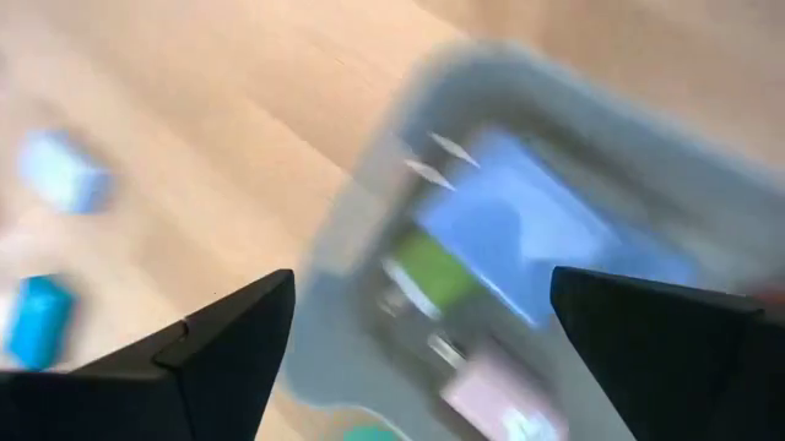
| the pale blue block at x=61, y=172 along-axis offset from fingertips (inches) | 6.5 |
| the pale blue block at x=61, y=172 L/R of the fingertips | left |
